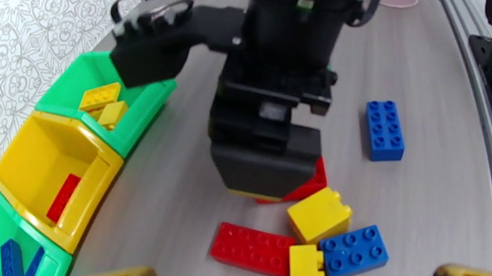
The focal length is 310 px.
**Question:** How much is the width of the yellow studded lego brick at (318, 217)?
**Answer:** 4.1cm.

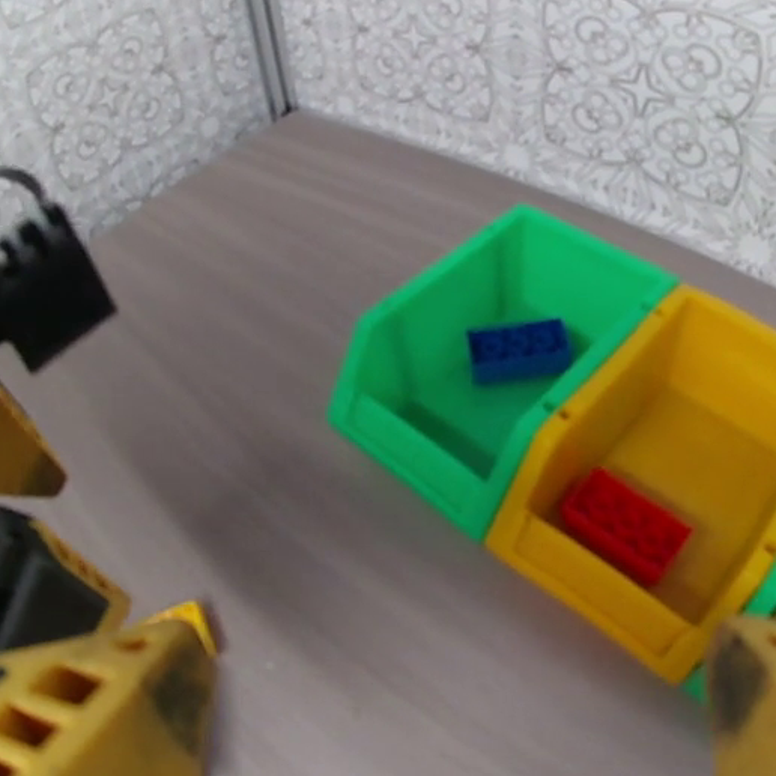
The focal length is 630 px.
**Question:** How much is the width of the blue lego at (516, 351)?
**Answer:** 3.7cm.

